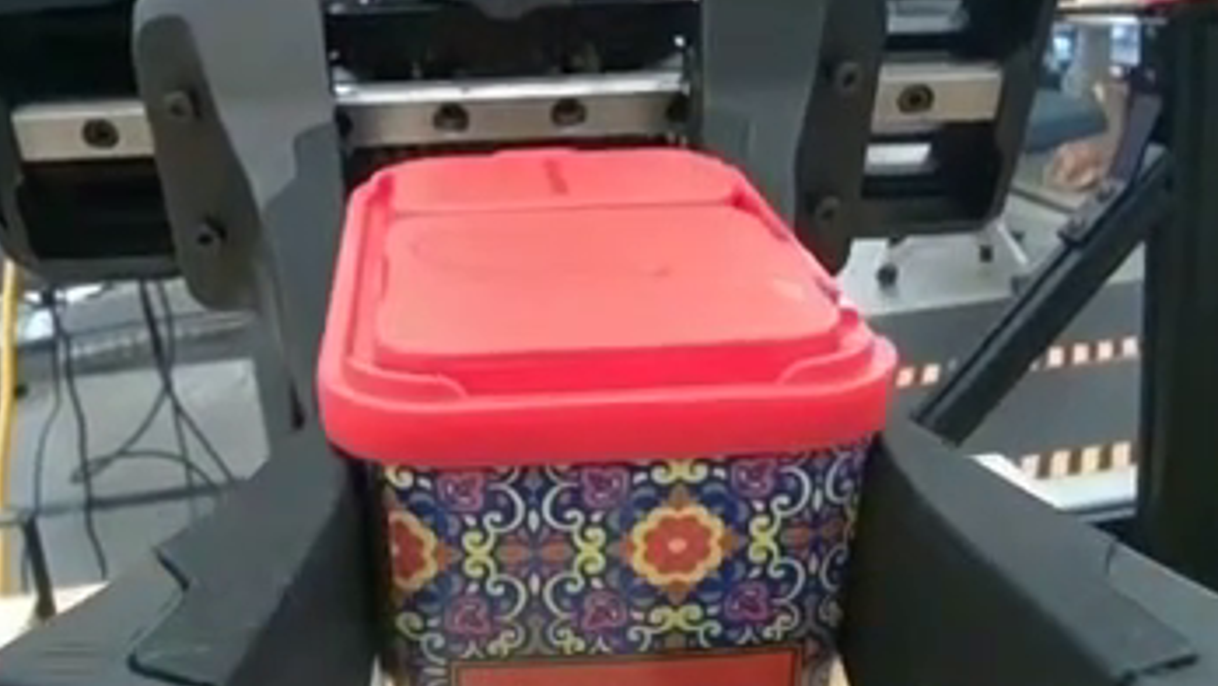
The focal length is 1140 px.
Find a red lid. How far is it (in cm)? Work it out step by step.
Position in the image: (589, 316)
Edge pixels: (330, 308), (848, 308)
Apparent size = 848 − 330 = 518 px
Actual size ≈ 4.3 cm
Distance from the camera = focal length × actual size / apparent size = 1140 × 4.3 / 518 = 9.5 cm
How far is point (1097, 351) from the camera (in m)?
2.711
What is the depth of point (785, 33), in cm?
16.5
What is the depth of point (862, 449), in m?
0.091
